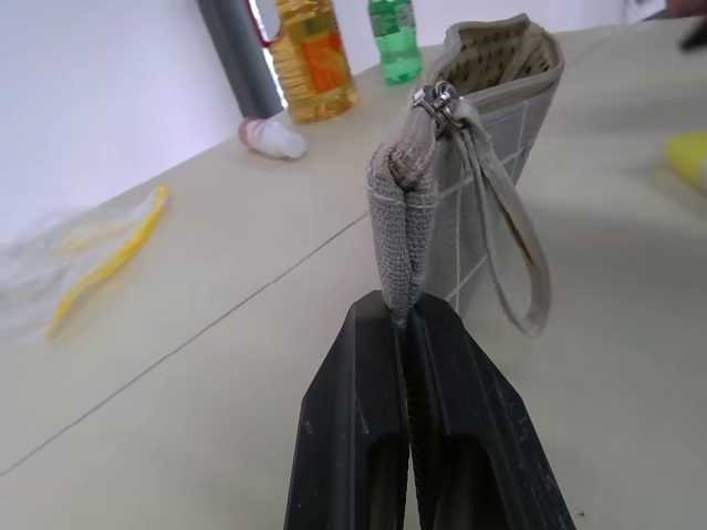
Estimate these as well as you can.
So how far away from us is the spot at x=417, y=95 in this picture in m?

0.095

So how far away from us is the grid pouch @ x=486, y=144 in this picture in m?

0.101

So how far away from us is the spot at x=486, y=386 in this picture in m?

0.066

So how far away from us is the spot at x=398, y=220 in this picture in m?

0.076

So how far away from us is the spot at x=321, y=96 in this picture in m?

0.545

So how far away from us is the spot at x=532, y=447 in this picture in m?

0.060

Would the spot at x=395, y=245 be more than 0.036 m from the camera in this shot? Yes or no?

Yes.

